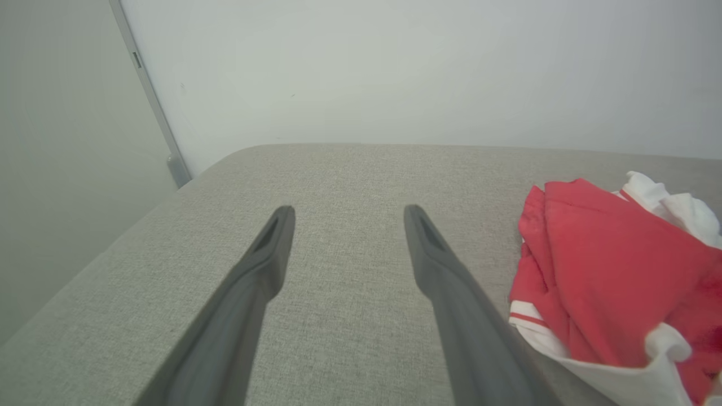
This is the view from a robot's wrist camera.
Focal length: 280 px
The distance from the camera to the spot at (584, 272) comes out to 16.6 cm.
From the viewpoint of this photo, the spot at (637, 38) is 47.4 cm away.
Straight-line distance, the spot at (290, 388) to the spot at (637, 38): 76.1 cm.
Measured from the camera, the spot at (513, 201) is 30.3 cm away.
